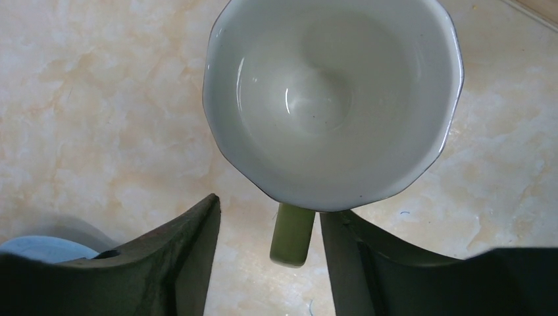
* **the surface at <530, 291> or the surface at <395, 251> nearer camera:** The surface at <530, 291>.
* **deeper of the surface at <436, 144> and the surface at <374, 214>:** The surface at <374, 214>.
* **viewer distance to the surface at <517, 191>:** 7.7 inches.
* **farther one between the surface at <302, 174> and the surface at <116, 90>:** The surface at <116, 90>.
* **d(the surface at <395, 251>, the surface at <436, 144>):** 1.5 inches.
